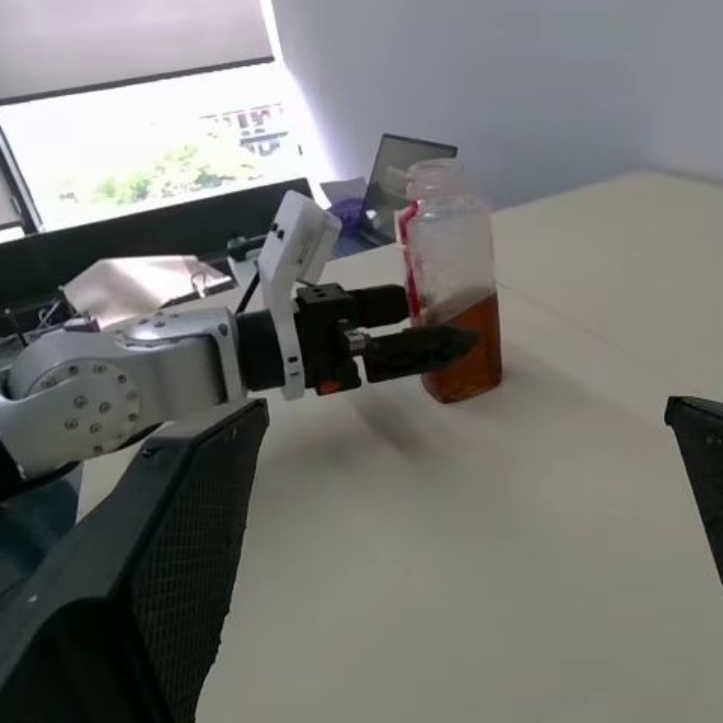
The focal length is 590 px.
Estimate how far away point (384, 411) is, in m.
0.41
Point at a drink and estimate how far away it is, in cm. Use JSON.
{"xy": [473, 375], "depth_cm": 39.2}
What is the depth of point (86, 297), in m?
1.58
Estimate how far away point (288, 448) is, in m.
0.38
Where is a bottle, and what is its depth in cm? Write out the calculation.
Pixel: (443, 229)
Endpoints: (436, 160), (464, 398)
Apparent span = sqrt((464 - 436)^2 + (398 - 160)^2) = 240 px
Real span: about 15.4 cm
Distance = focal length * real span / apparent span = 590 * 15.4 / 240 = 37.9 cm
